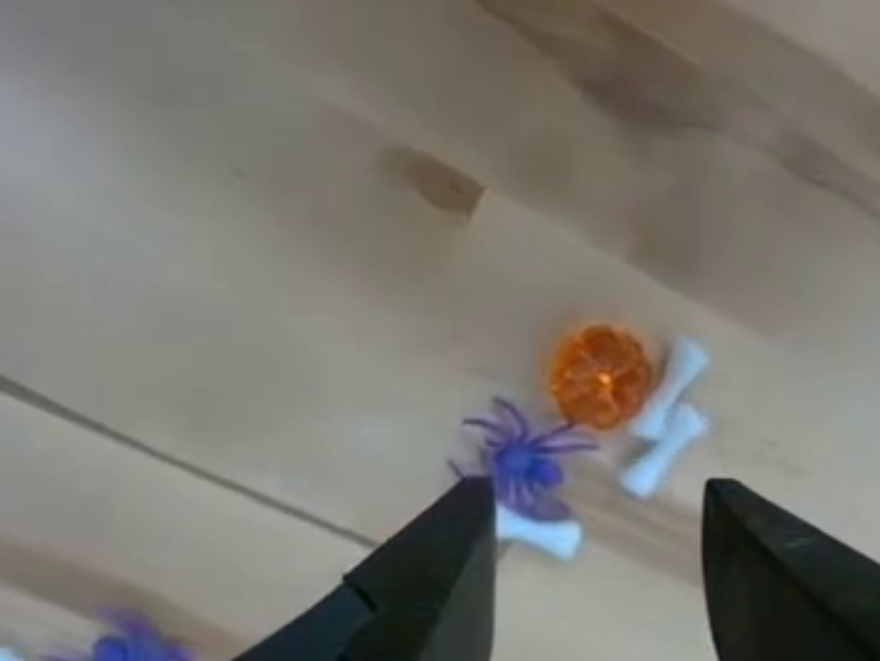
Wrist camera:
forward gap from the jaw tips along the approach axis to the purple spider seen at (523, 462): 74 millimetres
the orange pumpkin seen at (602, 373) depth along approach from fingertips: 78 millimetres
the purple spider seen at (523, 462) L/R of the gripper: Left
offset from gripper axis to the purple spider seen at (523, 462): 14 millimetres to the left / 27 millimetres down
